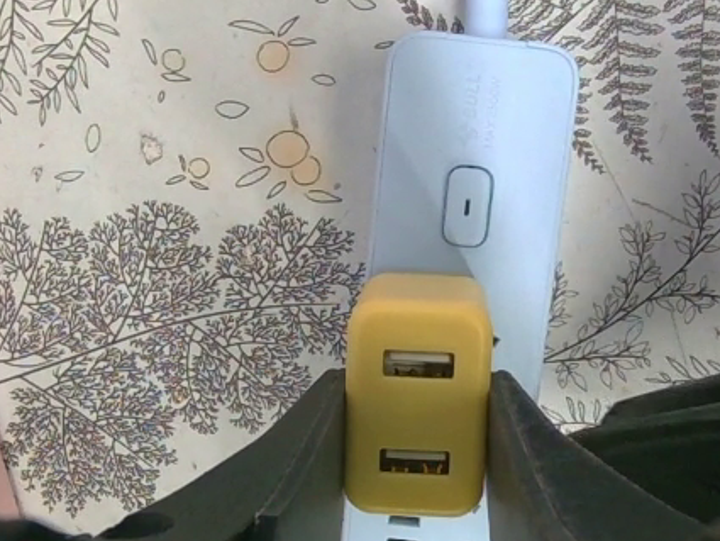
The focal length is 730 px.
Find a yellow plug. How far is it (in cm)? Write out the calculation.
Location: (420, 370)
Edge pixels: (346, 391), (486, 398)
Size in the image = sqrt((486 - 346)^2 + (398 - 391)^2) = 140 px
True size: about 2.5 cm
Distance = focal length * true size / size in the image = 730 * 2.5 / 140 = 13.0 cm
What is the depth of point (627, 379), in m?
0.202
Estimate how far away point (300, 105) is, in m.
0.192
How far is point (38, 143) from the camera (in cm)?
19.5
